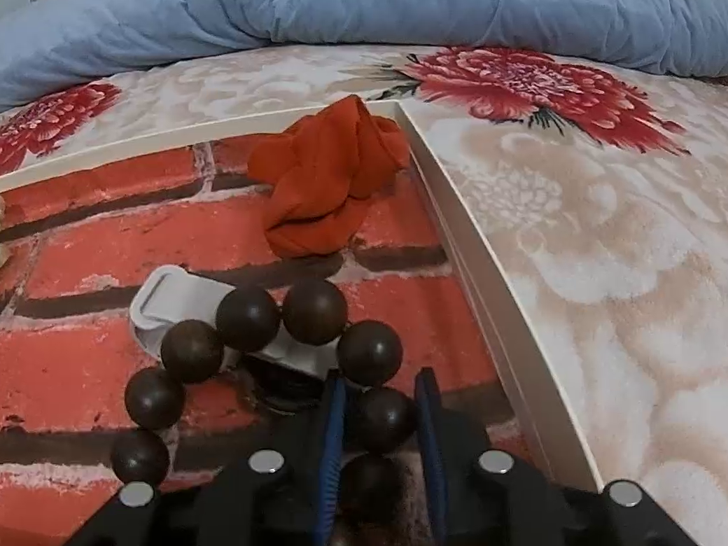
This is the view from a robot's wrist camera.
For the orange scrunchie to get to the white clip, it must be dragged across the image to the left.
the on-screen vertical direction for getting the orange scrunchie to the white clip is down
